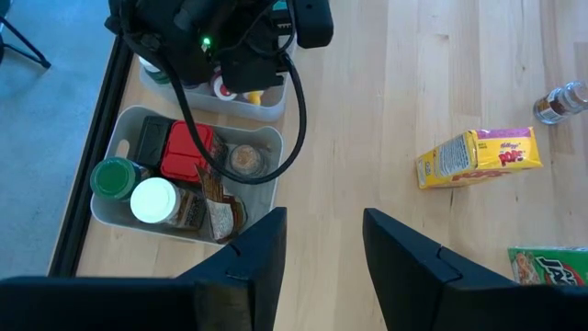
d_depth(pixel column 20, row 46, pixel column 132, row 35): 116.4cm
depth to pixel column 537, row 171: 40.6cm
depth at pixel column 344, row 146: 41.5cm
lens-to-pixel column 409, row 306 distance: 7.1cm
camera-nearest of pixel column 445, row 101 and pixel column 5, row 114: Pixel column 445, row 101
